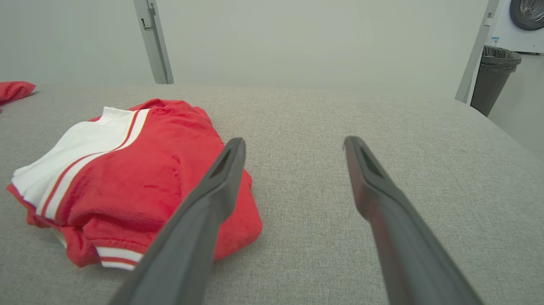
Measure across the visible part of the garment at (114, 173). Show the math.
Real span ≈ 17.2 cm
Opposite edges: (62, 233), (179, 100)
Span in the image = √((179 - 62)² + (233 - 100)²) = 177 px
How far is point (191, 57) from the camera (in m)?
0.806
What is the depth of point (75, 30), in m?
0.794
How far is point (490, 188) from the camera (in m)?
0.272
